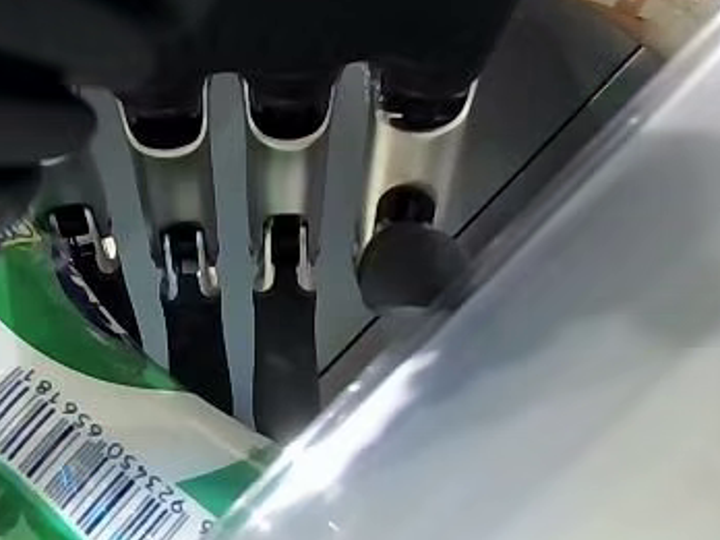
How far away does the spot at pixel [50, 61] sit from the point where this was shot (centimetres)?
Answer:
6 cm
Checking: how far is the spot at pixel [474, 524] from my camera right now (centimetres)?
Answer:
10 cm
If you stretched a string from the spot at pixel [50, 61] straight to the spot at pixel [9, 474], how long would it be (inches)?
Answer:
3 in
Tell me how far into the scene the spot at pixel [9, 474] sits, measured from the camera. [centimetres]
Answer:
9 cm
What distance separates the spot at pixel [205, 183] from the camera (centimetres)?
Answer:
12 cm
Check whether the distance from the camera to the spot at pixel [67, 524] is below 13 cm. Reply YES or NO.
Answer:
YES
